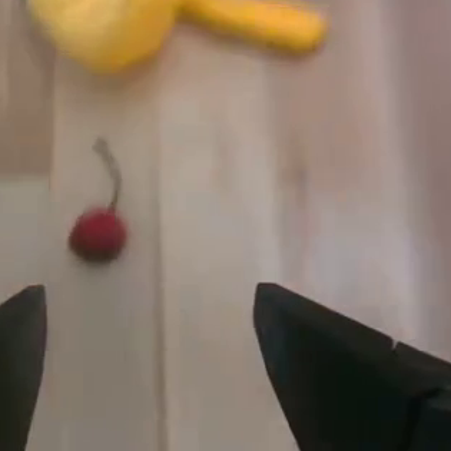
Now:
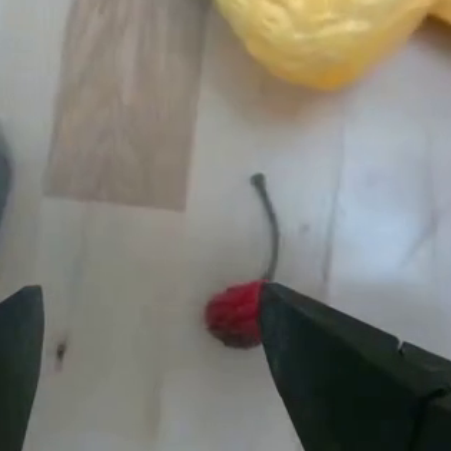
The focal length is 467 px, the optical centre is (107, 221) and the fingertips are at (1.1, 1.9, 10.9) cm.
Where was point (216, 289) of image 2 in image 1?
[75, 222]
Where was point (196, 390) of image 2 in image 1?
[75, 305]
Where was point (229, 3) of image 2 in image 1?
[46, 21]
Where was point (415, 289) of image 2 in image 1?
[220, 201]
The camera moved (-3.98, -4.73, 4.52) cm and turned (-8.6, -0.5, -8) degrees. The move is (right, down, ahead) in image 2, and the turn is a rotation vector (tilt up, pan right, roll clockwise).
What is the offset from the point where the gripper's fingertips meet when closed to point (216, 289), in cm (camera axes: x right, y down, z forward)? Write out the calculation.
Match in image 1: (75, 222)
Lens distortion: small
With the camera's turn undone = (75, 222) rotated by (8.6, 0.5, 8) degrees = (84, 147)
Shift in y = 147 - 289 = -142 px
Pixels from centre = 147 - 221 = -74 px
Depth = (focal length * move down - pixels from centre * move ahead) / shift = (467 * (-4.73) - (-74) * 4.52) / (-142) = (-2208.91 - (-334.48)) / (-142) = -1874.43 / (-142) = 13.2 cm
Right of the camera = (x - centre x) * depth / focal length = (216 - 107) * 13.2 / 467 = 3.1 cm
Down from the camera = (y - centre y) * depth / focal length = (289 - 221) * 13.2 / 467 = 1.9 cm
From the fingertips = (right, down, depth) - fingertips = (3.1, 1.9, 13.2) - (1.1, 1.9, 10.9) = (2.0, 0.0, 2.3) cm
Between the fingers? no
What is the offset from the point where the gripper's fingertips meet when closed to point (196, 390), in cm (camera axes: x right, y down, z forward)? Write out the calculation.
Match in image 1: (75, 305)
Lens distortion: small
With the camera's turn undone = (75, 305) rotated by (8.6, 0.5, 8) degrees = (73, 229)
Shift in y = 229 - 390 = -161 px
Pixels from centre = 229 - 221 = 8 px
Depth = (focal length * move down - pixels from centre * move ahead) / shift = (467 * (-4.73) - 8 * 4.52) / (-161) = (-2208.91 - 36.16) / (-161) = -2245.07 / (-161) = 13.9 cm
Right of the camera = (x - centre x) * depth / focal length = (196 - 107) * 13.9 / 467 = 2.6 cm
Down from the camera = (y - centre y) * depth / focal length = (390 - 221) * 13.9 / 467 = 5.0 cm
From the fingertips = (right, down, depth) - fingertips = (2.6, 5.0, 13.9) - (1.1, 1.9, 10.9) = (1.5, 3.1, 3.0) cm
Between the fingers? no
